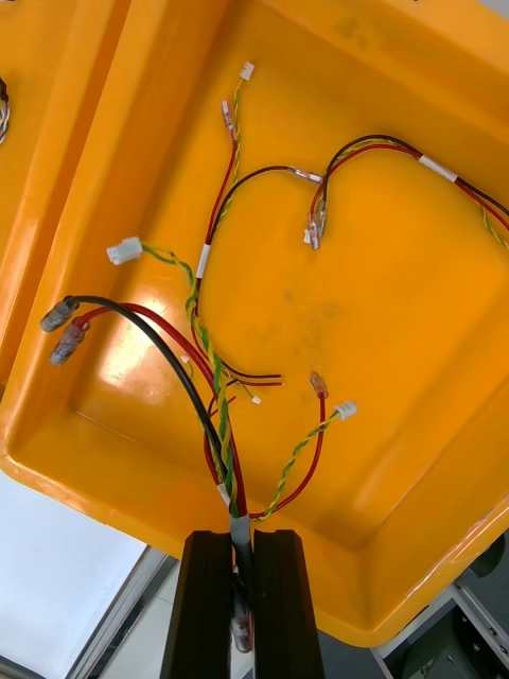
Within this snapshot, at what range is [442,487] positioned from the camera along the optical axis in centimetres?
28.6

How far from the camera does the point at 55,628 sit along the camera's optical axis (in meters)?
0.42

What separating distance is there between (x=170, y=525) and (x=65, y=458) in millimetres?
86

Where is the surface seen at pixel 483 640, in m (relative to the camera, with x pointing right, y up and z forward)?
(0.298, -0.377, 0.519)

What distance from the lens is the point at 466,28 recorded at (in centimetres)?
17.3

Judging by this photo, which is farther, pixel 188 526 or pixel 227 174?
pixel 188 526

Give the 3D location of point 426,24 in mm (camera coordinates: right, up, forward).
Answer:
(77, 133, 175)

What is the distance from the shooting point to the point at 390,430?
30.2cm

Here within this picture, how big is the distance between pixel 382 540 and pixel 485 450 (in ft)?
0.36

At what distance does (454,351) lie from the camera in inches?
10.90

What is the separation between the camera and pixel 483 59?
6.97 inches

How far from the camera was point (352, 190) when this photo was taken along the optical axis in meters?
0.25

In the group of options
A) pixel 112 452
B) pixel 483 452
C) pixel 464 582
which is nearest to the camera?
pixel 483 452

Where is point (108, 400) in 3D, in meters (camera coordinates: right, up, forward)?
(-0.105, -0.047, 0.321)

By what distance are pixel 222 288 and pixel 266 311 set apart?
3.4 cm

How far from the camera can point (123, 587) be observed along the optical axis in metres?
0.39

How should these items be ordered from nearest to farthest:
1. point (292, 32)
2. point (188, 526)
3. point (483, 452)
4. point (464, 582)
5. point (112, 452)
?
point (292, 32)
point (483, 452)
point (188, 526)
point (112, 452)
point (464, 582)

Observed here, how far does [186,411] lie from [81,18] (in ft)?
0.78

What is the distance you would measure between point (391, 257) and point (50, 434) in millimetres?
264

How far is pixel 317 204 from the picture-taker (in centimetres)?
25.4

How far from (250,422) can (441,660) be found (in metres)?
0.48

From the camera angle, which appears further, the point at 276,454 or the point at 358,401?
the point at 276,454

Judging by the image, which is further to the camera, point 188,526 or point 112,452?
point 112,452
